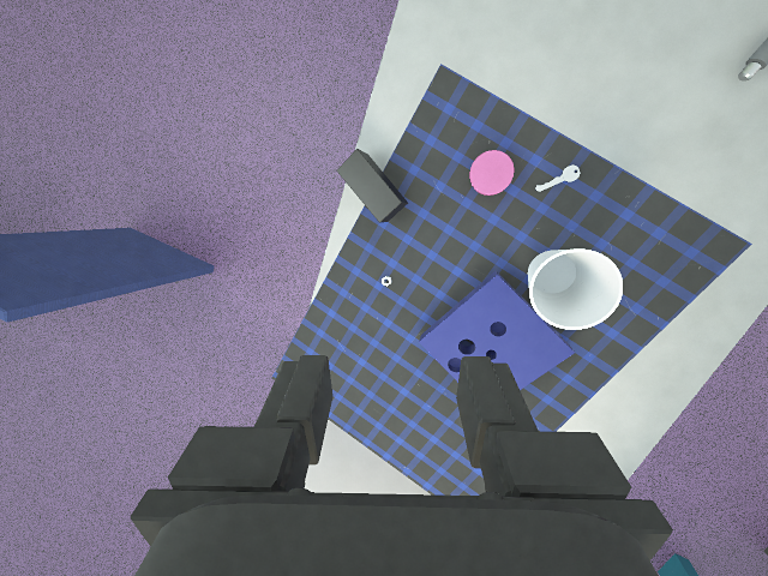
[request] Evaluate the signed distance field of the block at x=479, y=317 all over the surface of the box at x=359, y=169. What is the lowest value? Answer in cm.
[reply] 15
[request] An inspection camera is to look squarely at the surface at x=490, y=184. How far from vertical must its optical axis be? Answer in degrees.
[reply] 0
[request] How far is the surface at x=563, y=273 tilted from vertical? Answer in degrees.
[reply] 90
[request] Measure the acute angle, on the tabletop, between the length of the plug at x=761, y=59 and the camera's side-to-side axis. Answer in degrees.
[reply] 57
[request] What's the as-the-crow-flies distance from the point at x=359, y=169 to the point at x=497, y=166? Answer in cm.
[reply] 17
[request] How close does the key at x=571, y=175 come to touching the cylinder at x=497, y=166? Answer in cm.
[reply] 3
